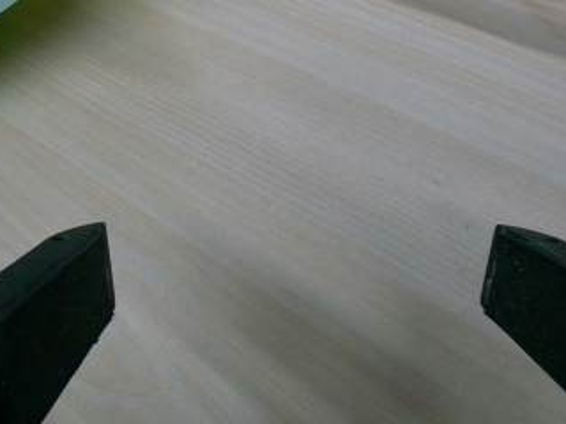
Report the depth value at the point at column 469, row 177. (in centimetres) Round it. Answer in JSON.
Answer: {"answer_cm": 14}
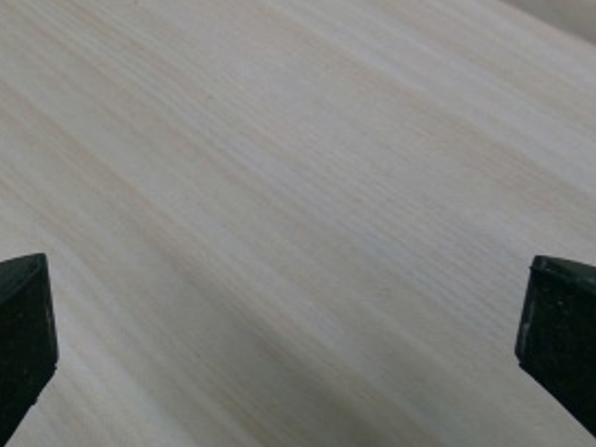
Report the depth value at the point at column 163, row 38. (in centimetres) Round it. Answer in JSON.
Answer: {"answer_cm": 18}
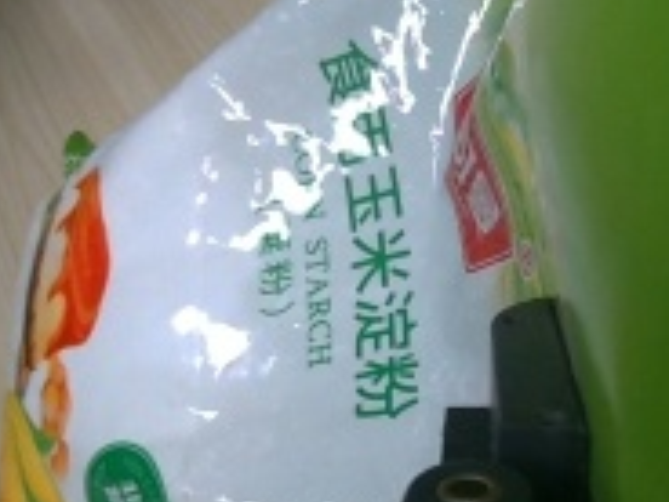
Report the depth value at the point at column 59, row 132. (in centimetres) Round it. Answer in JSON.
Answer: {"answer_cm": 29}
